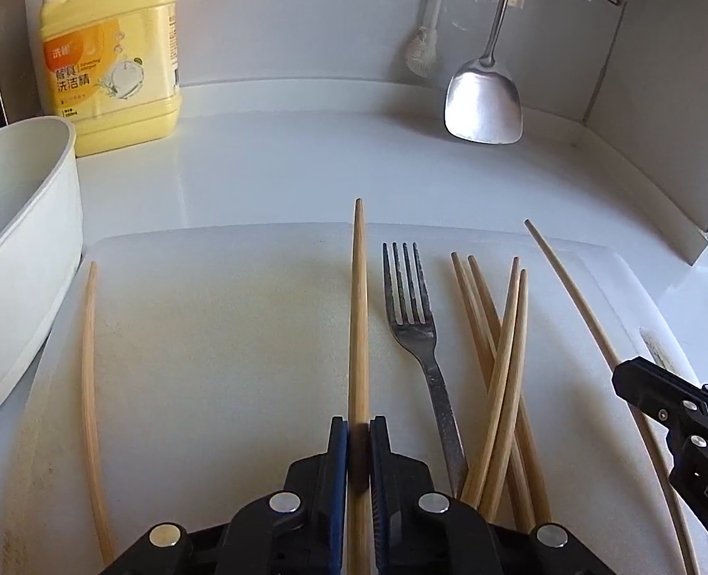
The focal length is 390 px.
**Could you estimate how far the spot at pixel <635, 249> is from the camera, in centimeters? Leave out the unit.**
30.2

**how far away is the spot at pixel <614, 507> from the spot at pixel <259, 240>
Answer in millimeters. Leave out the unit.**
232

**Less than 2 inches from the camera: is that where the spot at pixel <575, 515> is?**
Nope.

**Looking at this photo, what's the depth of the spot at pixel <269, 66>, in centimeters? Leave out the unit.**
37.8

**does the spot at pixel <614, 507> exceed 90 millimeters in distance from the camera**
Yep.

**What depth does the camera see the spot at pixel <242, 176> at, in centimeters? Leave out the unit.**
28.9

